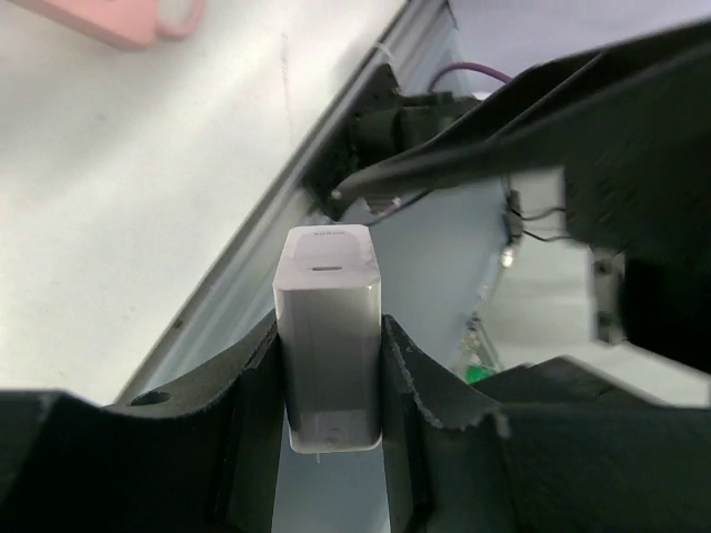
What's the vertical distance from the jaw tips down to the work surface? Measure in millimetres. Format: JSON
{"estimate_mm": 234}
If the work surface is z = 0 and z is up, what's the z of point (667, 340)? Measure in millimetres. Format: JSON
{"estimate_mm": 324}
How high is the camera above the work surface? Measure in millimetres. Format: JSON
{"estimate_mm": 327}
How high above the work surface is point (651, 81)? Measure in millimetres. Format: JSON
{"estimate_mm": 317}
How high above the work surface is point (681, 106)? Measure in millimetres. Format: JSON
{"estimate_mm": 322}
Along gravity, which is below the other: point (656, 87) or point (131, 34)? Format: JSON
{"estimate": "point (131, 34)"}
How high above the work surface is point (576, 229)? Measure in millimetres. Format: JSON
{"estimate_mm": 294}
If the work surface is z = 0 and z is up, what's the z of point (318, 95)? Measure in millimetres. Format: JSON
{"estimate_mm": 0}
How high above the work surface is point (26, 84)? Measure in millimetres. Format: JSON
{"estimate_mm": 0}
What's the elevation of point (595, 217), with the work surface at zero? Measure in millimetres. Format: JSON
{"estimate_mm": 301}
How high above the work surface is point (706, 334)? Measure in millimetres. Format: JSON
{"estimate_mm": 334}
